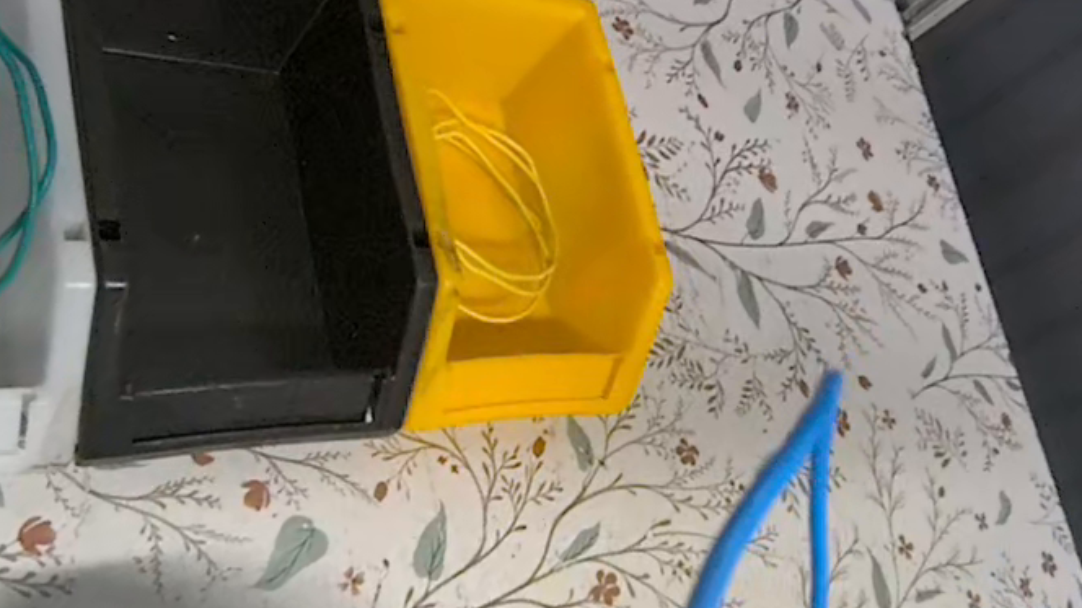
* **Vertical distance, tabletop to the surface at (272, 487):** 0.0 cm
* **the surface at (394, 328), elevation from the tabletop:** 5.5 cm
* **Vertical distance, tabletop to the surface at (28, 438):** 3.9 cm
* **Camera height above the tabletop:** 41.2 cm
